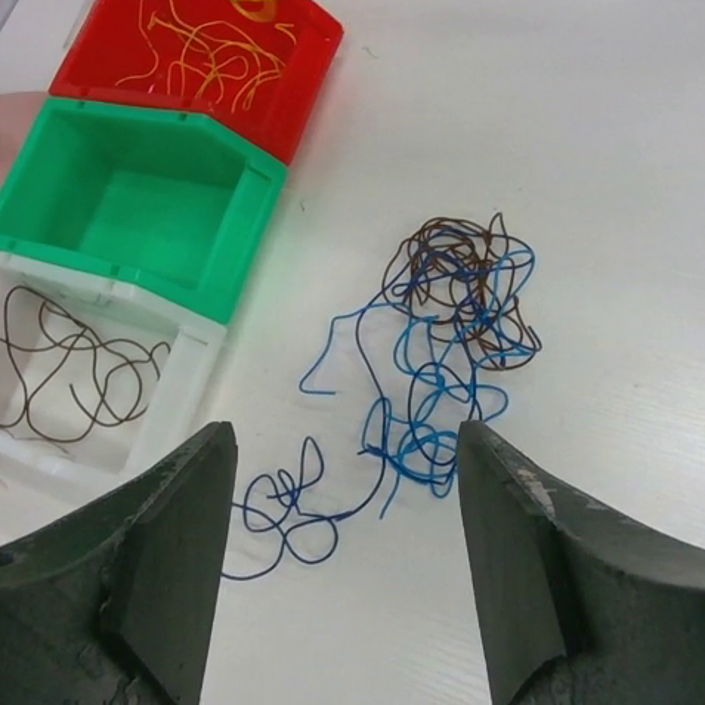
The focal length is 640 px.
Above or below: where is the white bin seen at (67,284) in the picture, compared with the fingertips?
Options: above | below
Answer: above
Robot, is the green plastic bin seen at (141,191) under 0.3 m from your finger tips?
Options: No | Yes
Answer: No
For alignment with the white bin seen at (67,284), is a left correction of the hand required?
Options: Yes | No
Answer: Yes
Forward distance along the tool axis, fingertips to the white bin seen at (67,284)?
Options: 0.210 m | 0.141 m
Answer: 0.210 m
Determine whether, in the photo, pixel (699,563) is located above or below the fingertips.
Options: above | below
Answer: below
